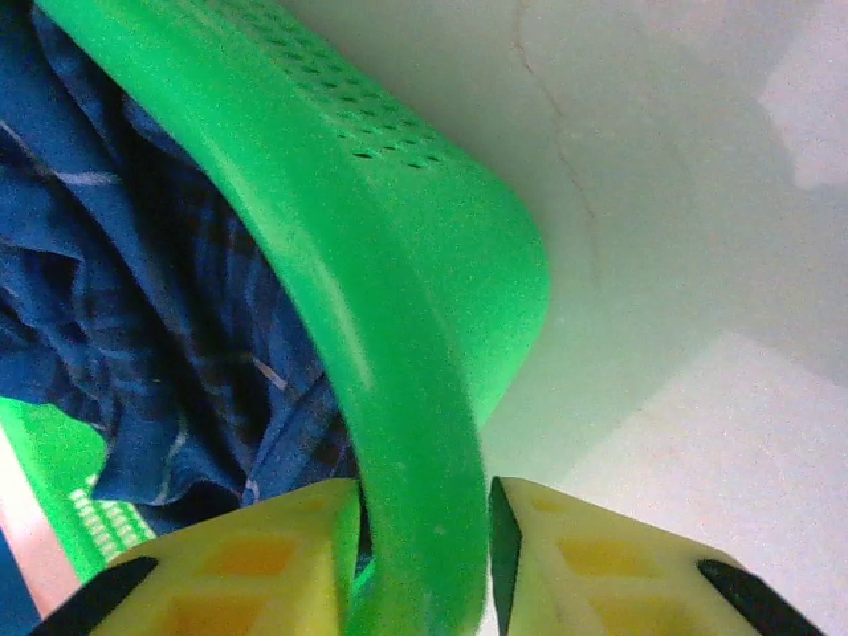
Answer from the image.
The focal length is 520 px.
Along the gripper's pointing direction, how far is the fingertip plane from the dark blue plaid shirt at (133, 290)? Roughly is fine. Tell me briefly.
It's 4 inches.
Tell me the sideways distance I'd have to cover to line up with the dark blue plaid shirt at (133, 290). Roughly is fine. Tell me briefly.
Probably 4 inches to the left.
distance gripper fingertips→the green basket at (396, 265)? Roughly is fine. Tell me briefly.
About 2 inches.
